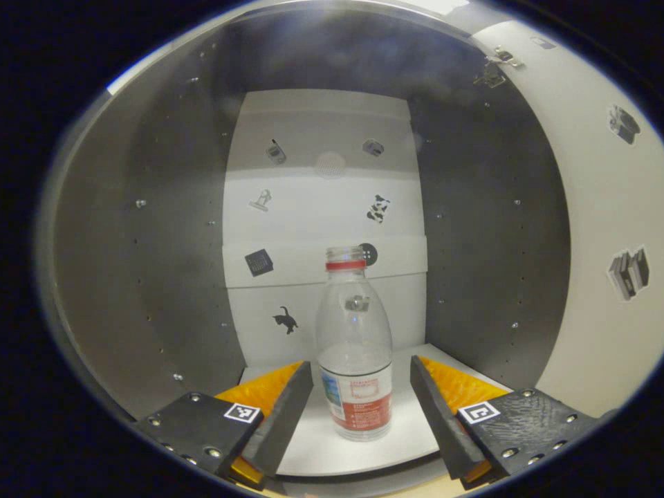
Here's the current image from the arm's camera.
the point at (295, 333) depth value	35.7 cm.
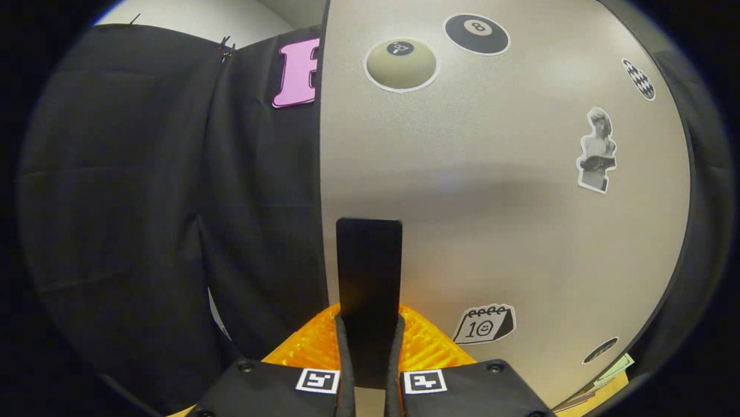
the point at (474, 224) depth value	12.3 cm.
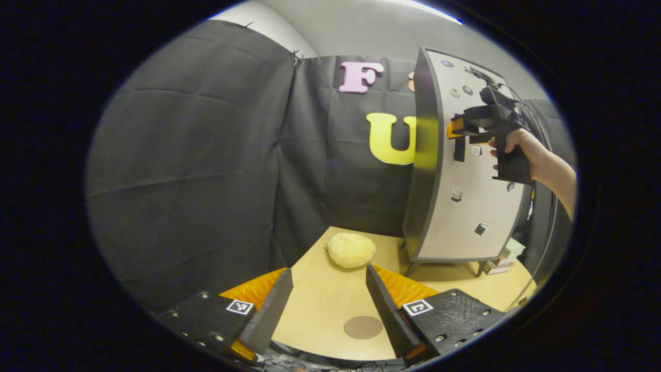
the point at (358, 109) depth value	86.4 cm.
